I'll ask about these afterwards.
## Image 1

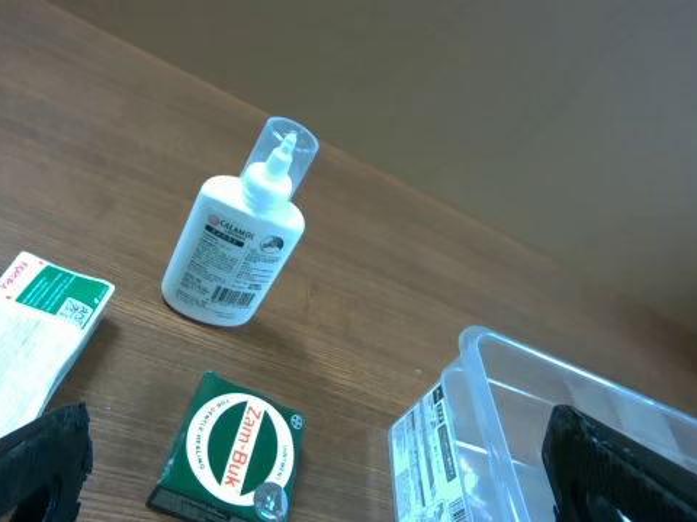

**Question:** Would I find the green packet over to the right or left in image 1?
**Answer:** left

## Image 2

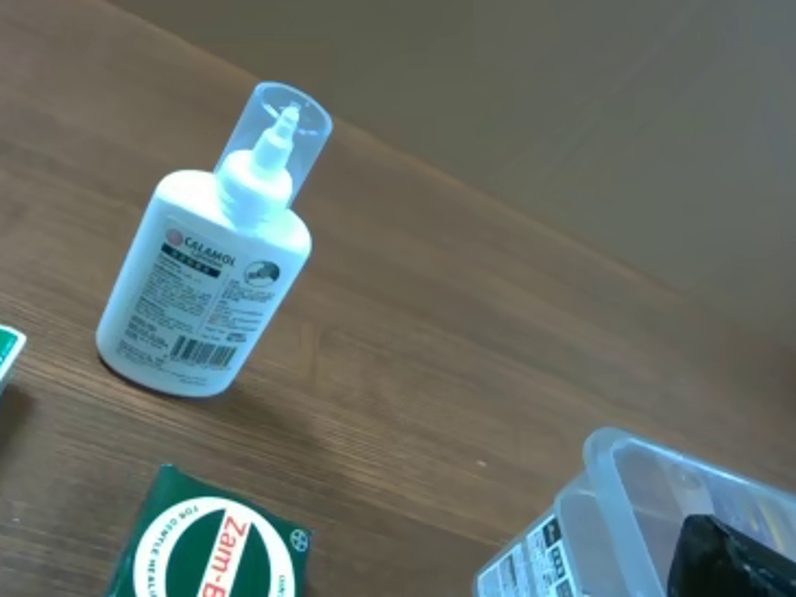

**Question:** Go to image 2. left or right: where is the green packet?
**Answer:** left

